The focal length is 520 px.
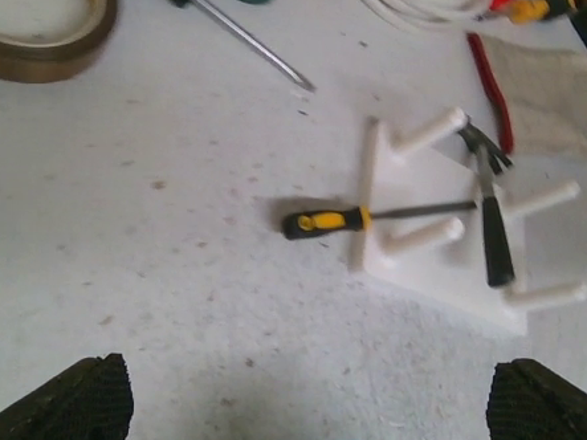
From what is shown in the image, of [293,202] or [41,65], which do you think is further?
[293,202]

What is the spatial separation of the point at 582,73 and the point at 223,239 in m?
0.49

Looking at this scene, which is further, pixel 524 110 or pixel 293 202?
pixel 524 110

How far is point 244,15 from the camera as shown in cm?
36.0

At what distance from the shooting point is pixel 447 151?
1.393 ft

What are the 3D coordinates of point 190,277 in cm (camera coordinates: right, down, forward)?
(-5.5, 3.1, 28.1)

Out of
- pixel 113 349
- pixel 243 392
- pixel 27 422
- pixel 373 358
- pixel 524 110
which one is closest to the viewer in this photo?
pixel 27 422

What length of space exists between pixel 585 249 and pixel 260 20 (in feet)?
1.23

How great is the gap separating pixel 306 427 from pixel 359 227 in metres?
0.12

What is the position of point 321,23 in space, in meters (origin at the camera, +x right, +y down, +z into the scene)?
(0.022, -0.153, 0.398)

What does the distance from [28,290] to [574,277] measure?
44.6 cm

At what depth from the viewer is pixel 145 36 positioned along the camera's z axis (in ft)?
1.03

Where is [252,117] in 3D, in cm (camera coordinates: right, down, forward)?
(-2.6, -6.7, 33.6)

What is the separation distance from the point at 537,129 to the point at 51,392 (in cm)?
49.7

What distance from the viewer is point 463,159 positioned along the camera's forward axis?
0.43 m

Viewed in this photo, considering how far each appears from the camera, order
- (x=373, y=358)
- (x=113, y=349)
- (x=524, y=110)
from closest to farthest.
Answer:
(x=113, y=349) < (x=373, y=358) < (x=524, y=110)

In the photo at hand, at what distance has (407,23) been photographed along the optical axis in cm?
44.9

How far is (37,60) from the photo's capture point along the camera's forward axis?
254 mm

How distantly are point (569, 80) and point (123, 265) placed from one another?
0.51m

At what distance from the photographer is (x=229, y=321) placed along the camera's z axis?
28.4 centimetres

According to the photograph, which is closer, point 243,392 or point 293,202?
point 243,392

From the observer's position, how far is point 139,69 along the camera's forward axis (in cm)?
30.4

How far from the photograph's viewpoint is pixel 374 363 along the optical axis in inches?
12.80
